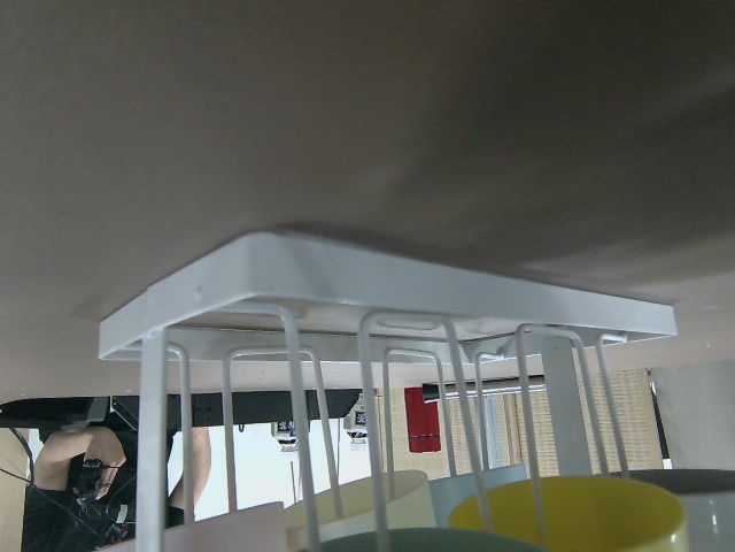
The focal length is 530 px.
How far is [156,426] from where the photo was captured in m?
0.149

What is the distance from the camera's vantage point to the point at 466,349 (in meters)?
0.350

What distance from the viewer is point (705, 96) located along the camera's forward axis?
75mm

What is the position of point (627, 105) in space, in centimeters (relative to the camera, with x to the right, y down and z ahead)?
(3.7, -2.5, 7.6)

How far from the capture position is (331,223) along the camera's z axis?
4.63 inches

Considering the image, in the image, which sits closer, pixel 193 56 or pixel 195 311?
pixel 193 56

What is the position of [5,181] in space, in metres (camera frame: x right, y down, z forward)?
(-0.061, -0.016, 0.089)

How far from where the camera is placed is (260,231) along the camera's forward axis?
0.393 feet

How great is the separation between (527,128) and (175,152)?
5.4cm

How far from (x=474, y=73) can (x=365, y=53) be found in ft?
0.048

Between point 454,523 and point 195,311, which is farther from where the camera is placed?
point 454,523

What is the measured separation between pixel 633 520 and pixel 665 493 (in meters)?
0.016

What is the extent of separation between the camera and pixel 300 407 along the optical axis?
0.144 m

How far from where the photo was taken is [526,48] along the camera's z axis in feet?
0.207

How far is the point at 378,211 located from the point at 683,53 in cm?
6.1

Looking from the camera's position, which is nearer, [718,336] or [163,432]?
[163,432]

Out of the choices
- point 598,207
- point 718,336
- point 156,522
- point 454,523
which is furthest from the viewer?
point 718,336

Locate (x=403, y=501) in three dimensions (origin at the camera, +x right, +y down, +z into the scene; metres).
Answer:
(0.015, 0.092, 0.221)

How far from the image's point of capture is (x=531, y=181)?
0.332 ft

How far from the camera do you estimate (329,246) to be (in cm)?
12.9

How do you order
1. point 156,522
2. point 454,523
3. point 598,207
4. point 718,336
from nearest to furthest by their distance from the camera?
point 598,207, point 156,522, point 454,523, point 718,336

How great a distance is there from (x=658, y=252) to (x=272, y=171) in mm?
122
